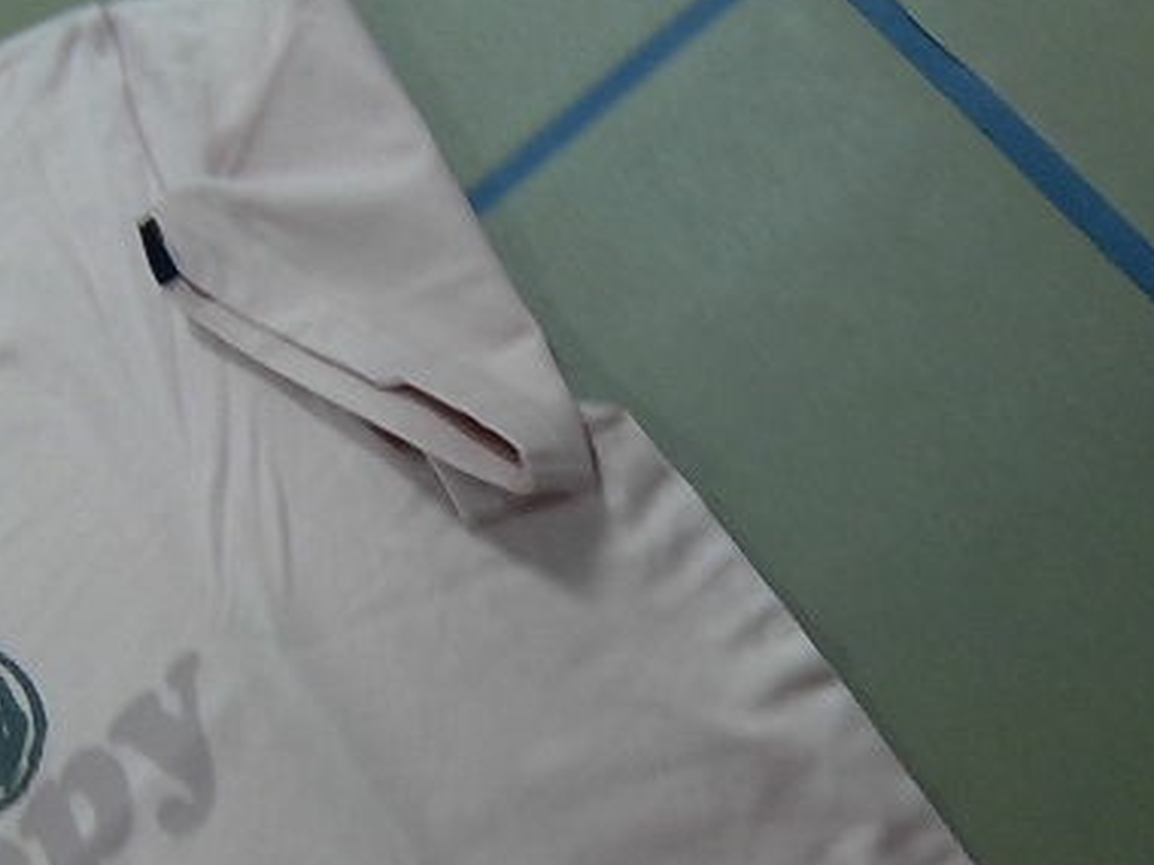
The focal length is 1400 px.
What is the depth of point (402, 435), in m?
0.404
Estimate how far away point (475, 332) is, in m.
0.409
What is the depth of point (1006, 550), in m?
0.347
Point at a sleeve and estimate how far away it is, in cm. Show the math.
Location: (317, 238)
Edge pixels: (206, 329), (457, 187)
Size in the image = √((457 − 206)² + (329 − 187)²) = 288 px
Physical size ≈ 9.1 cm
Distance = focal length × physical size ÷ size in the image = 1400 × 9.1 ÷ 288 = 44.2 cm
